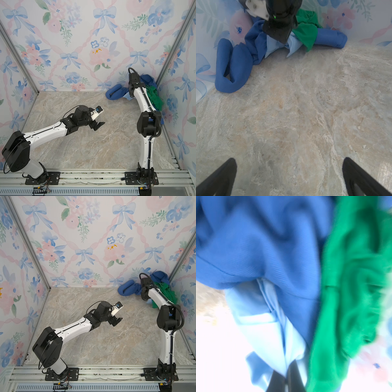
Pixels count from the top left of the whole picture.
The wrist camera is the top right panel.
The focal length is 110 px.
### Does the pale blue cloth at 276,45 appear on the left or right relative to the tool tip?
Left.

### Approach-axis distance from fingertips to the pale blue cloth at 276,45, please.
39.2 cm.

